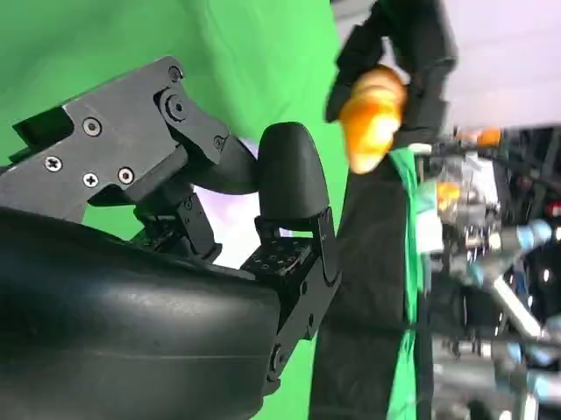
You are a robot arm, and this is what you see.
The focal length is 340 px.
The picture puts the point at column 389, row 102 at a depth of 0.212 m.
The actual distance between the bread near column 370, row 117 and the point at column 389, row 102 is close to 0.017 m.
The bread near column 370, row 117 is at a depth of 0.209 m.
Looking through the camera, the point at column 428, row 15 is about 0.207 m away.
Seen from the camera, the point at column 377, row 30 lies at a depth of 0.239 m.
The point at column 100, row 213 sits 0.215 m from the camera.
